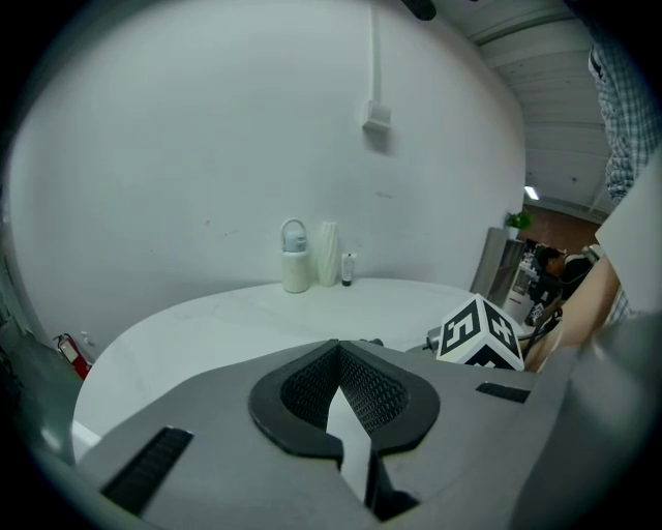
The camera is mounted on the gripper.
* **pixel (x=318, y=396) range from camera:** 7.3cm
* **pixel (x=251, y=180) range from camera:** 39.5cm
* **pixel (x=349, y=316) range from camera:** 39.6cm
